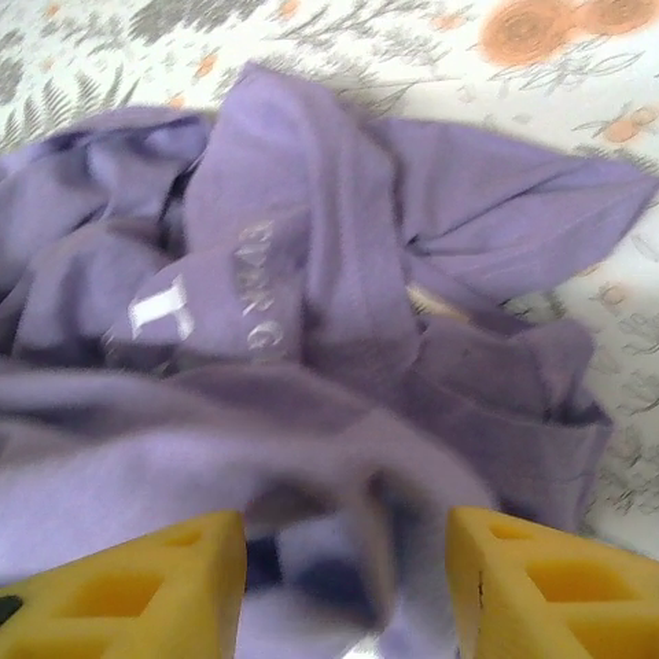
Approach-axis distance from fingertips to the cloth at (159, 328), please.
13.3 cm.

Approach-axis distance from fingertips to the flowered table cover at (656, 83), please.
18.2 cm.

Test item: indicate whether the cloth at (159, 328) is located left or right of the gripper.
Left.

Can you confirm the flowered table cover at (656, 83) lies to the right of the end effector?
Yes.

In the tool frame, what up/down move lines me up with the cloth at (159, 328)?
Down 2.3 cm.

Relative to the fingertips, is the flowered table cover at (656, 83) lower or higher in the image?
Higher.

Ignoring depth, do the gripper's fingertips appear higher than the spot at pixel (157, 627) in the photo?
Yes.

